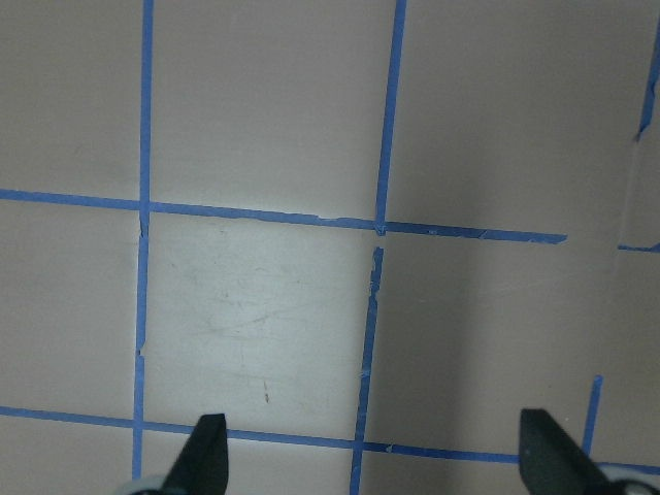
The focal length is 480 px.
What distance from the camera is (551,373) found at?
0.500 metres

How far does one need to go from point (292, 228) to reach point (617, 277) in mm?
333

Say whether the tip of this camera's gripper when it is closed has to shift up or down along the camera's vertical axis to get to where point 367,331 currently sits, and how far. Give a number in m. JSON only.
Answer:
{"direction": "down", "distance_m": 0.029}

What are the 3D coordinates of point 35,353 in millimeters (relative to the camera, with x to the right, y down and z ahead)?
(-323, 113, 518)

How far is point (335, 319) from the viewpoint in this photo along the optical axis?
50.0 centimetres

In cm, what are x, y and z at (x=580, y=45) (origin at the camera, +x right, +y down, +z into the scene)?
(23.5, -19.4, 45.4)

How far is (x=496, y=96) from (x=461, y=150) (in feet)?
0.197

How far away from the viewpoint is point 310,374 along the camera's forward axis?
0.510 m

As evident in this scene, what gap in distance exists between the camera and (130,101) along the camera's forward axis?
0.476 meters

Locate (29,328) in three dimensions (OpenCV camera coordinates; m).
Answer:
(-0.327, 0.085, 0.514)

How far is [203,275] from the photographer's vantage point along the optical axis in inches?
19.65

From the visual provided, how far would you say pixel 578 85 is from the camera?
459 mm

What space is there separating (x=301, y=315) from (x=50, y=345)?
0.276m

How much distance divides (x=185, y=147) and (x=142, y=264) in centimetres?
12.9

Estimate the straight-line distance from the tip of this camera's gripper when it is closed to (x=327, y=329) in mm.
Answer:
344

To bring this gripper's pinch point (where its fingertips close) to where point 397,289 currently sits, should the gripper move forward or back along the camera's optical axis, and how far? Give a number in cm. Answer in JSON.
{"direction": "forward", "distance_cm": 33.3}

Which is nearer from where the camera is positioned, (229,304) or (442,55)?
(442,55)

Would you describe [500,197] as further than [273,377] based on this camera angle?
No

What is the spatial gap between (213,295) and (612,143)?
426 mm

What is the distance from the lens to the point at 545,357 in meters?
0.498

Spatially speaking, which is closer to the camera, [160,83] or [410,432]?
[160,83]

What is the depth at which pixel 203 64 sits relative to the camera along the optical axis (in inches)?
18.45

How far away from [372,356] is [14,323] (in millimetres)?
387

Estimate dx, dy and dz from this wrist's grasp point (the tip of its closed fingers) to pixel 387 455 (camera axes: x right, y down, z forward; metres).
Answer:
(0.047, 0.166, 0.359)

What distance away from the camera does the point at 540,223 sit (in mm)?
479
